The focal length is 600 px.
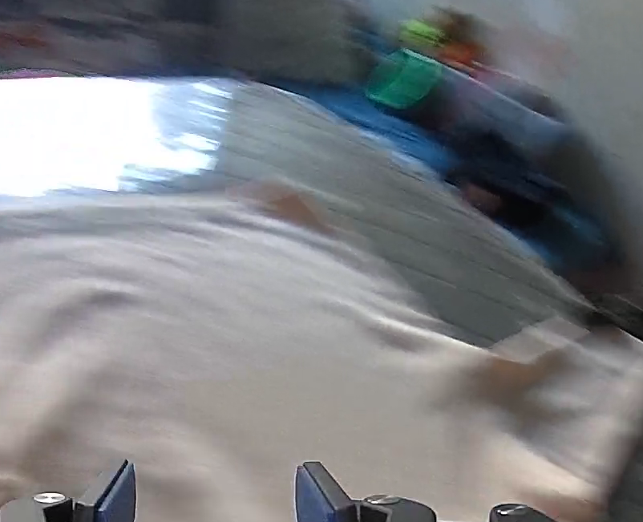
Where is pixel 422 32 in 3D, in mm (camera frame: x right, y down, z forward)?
(427, -923, 2283)

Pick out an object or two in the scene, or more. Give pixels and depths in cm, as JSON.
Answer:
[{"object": "pale garment", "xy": [181, 344], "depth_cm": 25.6}]

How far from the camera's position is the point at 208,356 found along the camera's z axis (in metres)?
0.255

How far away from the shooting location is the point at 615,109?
6.367 feet

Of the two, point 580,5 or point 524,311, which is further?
point 580,5

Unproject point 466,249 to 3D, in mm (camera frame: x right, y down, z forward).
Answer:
(111, -10, 451)

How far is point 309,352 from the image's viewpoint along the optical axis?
0.282 metres

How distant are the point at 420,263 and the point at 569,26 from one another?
6.740 ft

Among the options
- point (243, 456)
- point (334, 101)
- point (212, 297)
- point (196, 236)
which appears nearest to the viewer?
point (243, 456)

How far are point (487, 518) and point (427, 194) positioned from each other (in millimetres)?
335

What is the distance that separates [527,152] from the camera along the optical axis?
1.643m

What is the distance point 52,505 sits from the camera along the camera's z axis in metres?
0.090

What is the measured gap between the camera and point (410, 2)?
258.3cm

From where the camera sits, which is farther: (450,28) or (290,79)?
(450,28)

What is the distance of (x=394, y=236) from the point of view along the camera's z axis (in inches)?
16.91

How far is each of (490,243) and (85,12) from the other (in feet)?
5.166

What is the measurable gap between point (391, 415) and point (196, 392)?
89 millimetres

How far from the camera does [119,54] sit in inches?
65.46
